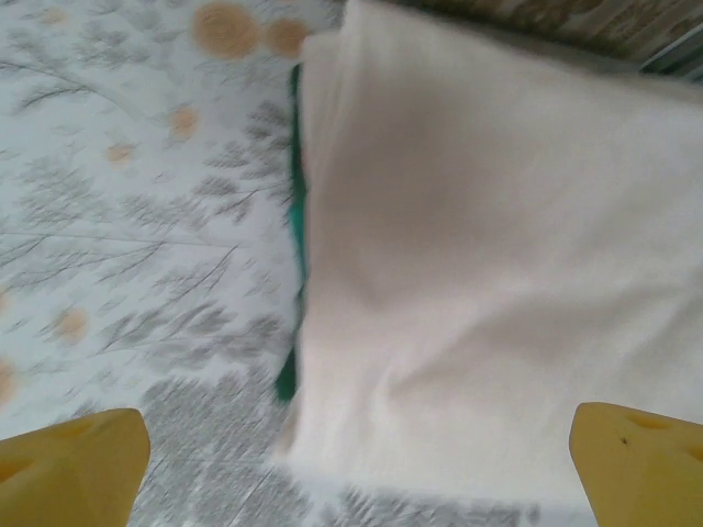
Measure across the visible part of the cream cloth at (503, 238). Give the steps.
True size ≈ 19.9 cm
Opposite edges: (485, 497), (516, 51)
Size in the image = √((516 − 485)² + (497 − 51)²) = 447 px
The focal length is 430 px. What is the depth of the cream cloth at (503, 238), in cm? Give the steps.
Depth = focal length × true size ÷ size in the image = 430 × 19.9 ÷ 447 = 19.1 cm
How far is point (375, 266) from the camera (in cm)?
17.6
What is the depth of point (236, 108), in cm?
26.5
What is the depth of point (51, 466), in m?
0.067
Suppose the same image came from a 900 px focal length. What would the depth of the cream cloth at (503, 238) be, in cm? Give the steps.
Depth = focal length × true size ÷ size in the image = 900 × 19.9 ÷ 447 = 40.1 cm
